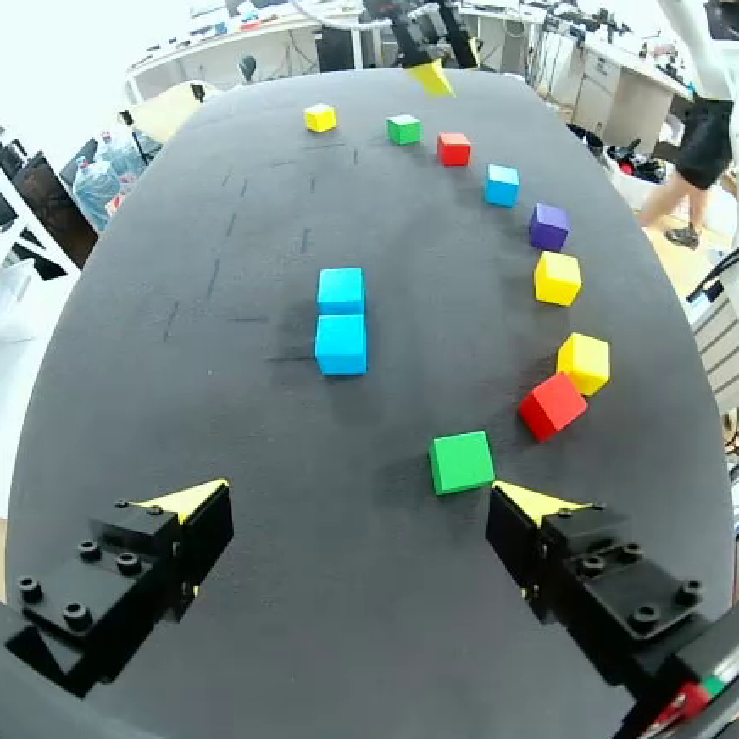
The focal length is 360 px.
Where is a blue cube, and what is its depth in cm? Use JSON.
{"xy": [339, 333], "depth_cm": 23.0}
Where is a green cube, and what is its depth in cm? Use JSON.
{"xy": [461, 460], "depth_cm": 18.5}
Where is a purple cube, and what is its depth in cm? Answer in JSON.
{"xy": [548, 221], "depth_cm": 26.5}
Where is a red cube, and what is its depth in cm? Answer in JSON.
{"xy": [555, 400], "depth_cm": 19.4}
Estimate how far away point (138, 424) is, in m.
0.242
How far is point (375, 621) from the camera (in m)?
0.170
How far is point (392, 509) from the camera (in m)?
0.203
